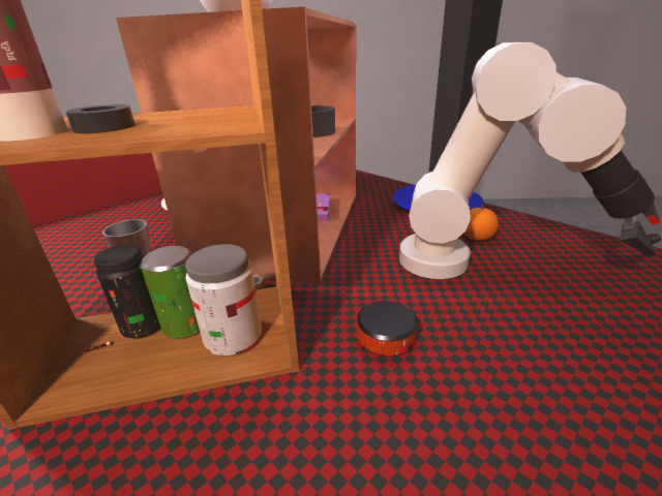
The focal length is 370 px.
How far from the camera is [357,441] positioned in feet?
1.296

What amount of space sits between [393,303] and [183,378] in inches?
11.94

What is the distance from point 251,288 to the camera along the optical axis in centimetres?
47.9

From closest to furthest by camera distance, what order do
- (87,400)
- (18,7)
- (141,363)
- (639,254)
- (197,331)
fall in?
(18,7) → (87,400) → (141,363) → (197,331) → (639,254)

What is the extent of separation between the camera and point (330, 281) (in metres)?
0.665

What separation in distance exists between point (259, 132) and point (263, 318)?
31.7 cm

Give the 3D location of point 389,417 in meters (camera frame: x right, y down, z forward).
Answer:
(0.067, 0.194, 0.419)

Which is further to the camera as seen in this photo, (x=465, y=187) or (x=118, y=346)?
(x=465, y=187)

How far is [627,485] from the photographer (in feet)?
1.143

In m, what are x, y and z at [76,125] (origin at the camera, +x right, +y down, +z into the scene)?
(-0.247, -0.119, 0.357)

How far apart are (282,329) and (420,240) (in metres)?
0.297

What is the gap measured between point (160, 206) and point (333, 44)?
616 mm

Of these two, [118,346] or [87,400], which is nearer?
[87,400]

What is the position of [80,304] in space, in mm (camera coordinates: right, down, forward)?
(-429, 96, 629)

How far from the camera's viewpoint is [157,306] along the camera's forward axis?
0.504m

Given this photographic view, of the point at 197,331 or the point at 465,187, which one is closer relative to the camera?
the point at 197,331

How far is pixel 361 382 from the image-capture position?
464 mm

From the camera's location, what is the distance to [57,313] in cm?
53.4

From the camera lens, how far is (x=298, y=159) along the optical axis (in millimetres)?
553

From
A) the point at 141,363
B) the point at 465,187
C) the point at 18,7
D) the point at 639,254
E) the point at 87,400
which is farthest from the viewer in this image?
the point at 639,254

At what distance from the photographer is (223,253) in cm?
47.5

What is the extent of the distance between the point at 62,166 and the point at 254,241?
645 mm

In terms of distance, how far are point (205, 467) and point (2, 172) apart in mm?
434
